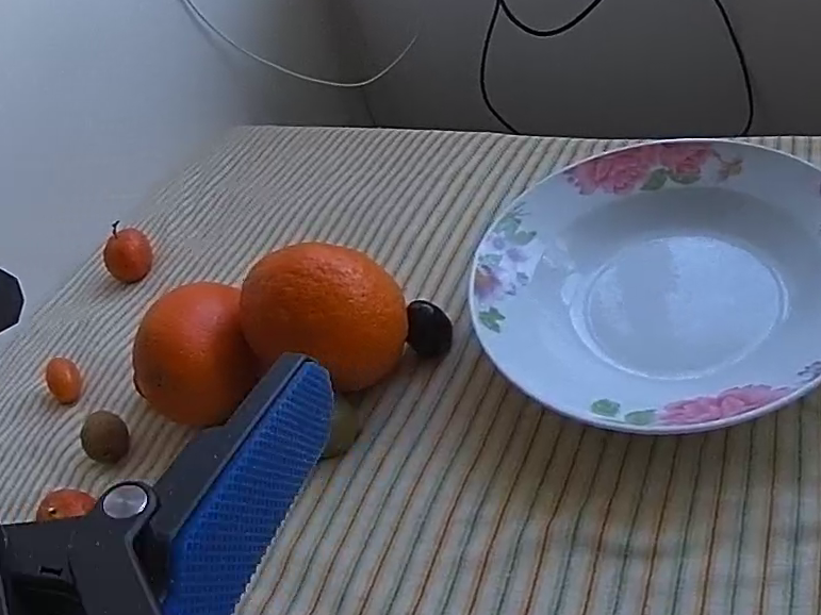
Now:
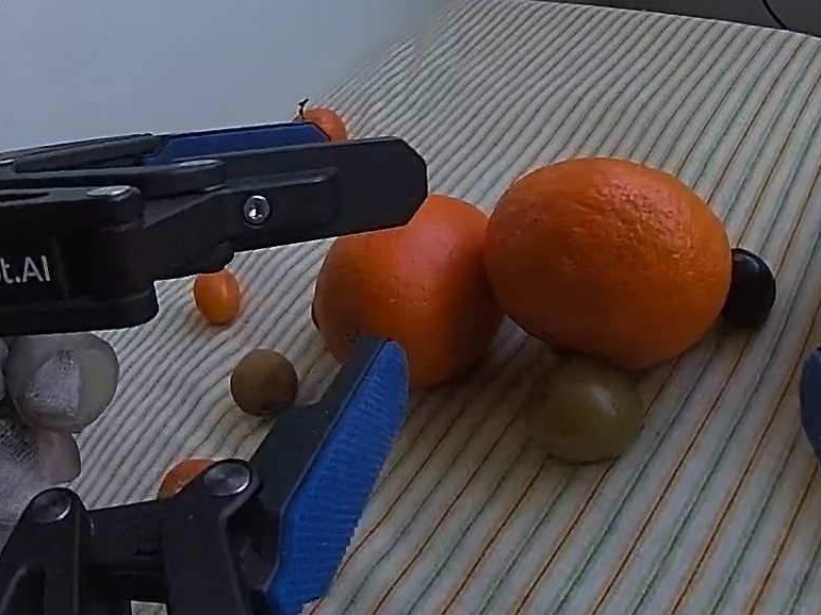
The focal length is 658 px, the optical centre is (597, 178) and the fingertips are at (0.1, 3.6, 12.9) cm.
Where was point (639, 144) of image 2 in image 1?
[365, 234]
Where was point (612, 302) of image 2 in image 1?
[316, 340]
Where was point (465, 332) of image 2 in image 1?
[236, 373]
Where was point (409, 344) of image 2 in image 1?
[197, 385]
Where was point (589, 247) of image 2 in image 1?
[296, 301]
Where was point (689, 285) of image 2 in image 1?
[364, 321]
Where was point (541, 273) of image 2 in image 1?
[270, 325]
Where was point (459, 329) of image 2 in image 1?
[231, 371]
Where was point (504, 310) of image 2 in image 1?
[255, 354]
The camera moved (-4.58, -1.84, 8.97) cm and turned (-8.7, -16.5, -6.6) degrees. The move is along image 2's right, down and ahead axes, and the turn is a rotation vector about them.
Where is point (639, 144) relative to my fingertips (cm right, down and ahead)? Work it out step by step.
In image 1: (365, 234)
Lens distortion: too large to triangulate
Depth by eye: about 30.2 cm
Right of the camera = (x - centre x) * depth / focal length = (639 - 597) * 30.2 / 658 = 1.9 cm
Down from the camera = (y - centre y) * depth / focal length = (144 - 178) * 30.2 / 658 = -1.6 cm
Offset = (right, down, depth) - fingertips = (1.9, -1.6, 30.2) - (0.1, 3.6, 12.9) = (1.8, -5.2, 17.3) cm
Between the fingers? no
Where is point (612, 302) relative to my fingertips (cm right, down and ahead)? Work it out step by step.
In image 1: (316, 340)
Lens distortion: too large to triangulate
Depth by eye: about 17.2 cm
Right of the camera = (x - centre x) * depth / focal length = (612 - 597) * 17.2 / 658 = 0.4 cm
Down from the camera = (y - centre y) * depth / focal length = (302 - 178) * 17.2 / 658 = 3.2 cm
Offset = (right, down, depth) - fingertips = (0.4, 3.2, 17.2) - (0.1, 3.6, 12.9) = (0.3, -0.4, 4.3) cm
Between the fingers? no
